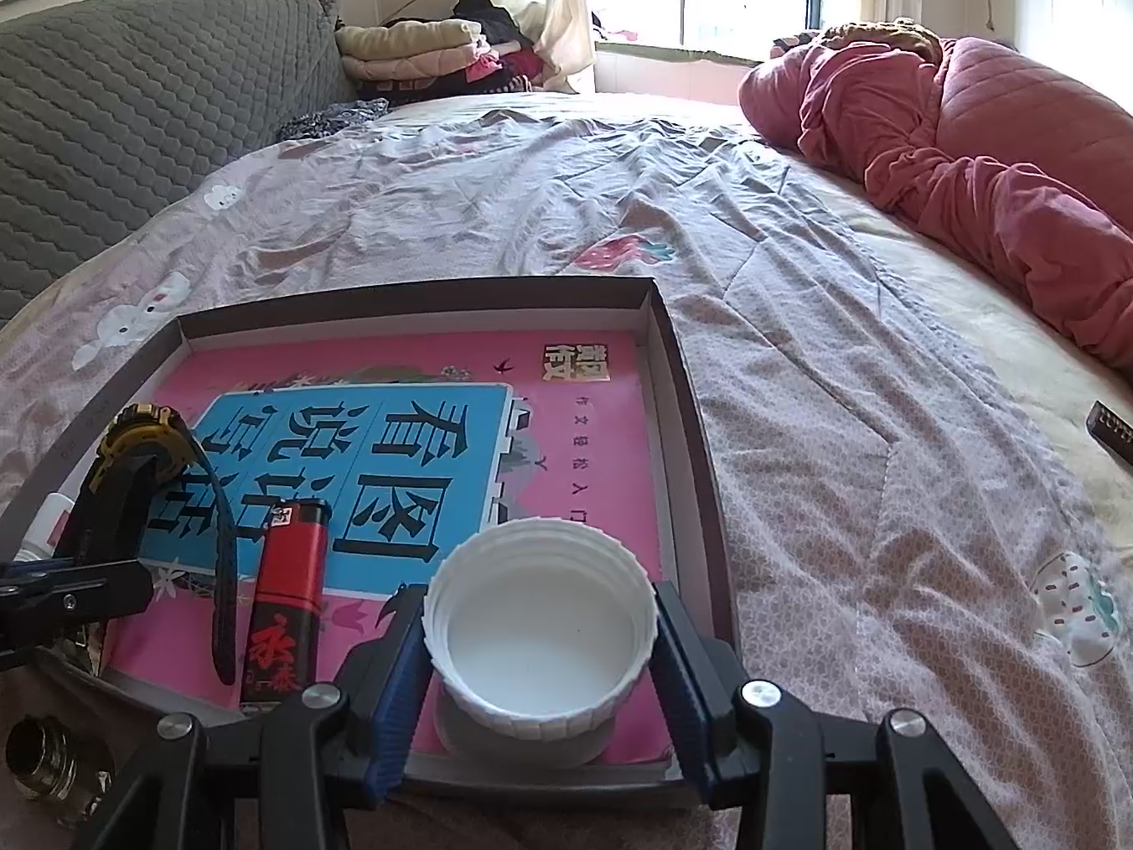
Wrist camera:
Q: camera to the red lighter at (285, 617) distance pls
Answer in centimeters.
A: The depth is 13.6 centimeters.
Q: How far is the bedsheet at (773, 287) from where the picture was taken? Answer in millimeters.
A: 319 millimeters from the camera.
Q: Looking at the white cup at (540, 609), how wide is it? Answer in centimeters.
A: Probably around 4.7 centimeters.
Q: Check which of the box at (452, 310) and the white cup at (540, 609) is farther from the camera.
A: I think the box.
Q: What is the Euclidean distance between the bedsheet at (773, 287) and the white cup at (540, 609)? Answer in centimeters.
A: Approximately 30.8 centimeters.
